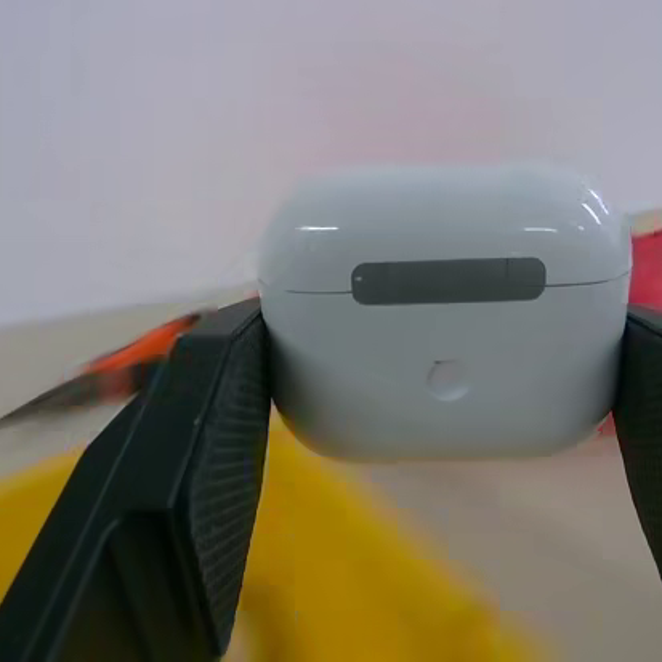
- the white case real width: 2.0 in
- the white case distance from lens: 3.3 in
